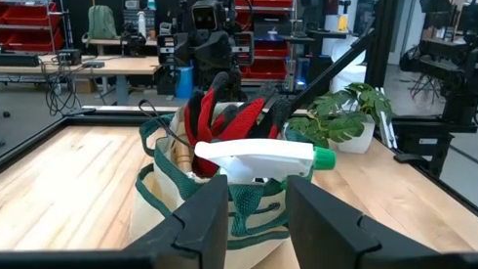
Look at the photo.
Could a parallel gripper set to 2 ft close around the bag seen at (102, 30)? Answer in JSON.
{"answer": true}
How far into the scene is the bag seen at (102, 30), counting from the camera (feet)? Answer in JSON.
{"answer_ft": 13.4}
